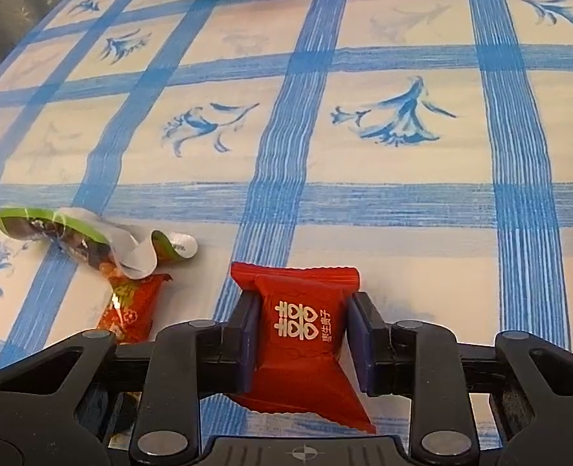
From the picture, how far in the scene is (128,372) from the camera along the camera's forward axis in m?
0.088

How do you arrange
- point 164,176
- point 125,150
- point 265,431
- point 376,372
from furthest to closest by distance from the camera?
1. point 125,150
2. point 164,176
3. point 265,431
4. point 376,372

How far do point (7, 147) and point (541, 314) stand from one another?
1.200 ft

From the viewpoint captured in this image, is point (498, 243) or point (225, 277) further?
point (225, 277)

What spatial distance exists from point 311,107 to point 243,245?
92mm

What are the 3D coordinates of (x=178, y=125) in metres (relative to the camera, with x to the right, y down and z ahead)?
(-0.066, -0.064, 0.284)

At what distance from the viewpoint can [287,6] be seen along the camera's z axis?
343 millimetres

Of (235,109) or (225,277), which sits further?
(235,109)

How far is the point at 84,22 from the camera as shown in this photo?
1.434ft

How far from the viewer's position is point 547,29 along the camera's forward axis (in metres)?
0.256

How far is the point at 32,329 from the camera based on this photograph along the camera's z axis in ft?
0.737

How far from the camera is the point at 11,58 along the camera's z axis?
441mm

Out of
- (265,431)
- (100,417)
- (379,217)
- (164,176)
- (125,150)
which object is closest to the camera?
(100,417)

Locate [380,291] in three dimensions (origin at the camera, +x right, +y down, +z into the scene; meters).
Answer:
(0.037, 0.024, 0.191)

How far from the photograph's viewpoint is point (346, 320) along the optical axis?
133 mm

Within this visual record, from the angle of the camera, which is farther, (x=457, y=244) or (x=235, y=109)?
(x=235, y=109)

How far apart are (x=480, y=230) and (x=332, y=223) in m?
0.065

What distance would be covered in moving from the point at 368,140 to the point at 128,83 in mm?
193

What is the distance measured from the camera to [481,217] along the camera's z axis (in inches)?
7.78

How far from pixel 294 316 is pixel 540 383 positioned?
0.248 feet

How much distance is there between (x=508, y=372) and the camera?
3.07 inches

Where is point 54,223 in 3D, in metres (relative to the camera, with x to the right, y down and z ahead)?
(-0.114, -0.003, 0.220)

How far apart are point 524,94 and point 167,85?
0.748 ft
